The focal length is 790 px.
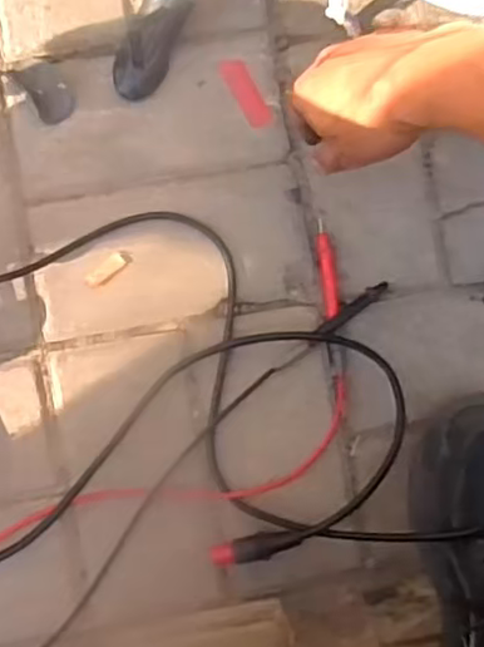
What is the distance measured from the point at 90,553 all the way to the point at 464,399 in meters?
0.290

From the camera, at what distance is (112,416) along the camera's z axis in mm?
550

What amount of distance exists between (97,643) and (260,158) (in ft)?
1.169

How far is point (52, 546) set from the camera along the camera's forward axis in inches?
21.51

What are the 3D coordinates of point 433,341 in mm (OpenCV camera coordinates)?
(141, 13, 590)

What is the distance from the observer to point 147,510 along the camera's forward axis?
0.553m

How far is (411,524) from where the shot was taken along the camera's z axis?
57.1cm

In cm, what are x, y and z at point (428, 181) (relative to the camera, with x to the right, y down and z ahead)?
(14.0, -10.7, 59.3)

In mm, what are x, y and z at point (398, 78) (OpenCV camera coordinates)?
(78, -122, 388)

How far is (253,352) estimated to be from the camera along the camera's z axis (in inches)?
21.89

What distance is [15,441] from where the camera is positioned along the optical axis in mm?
542

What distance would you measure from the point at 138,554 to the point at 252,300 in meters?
0.194

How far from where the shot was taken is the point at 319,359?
57.2 centimetres

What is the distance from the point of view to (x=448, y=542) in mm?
538

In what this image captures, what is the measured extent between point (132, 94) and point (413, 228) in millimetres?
228

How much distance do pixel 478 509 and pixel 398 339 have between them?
13.0 centimetres

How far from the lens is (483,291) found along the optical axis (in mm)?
588

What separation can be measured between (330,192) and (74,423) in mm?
248
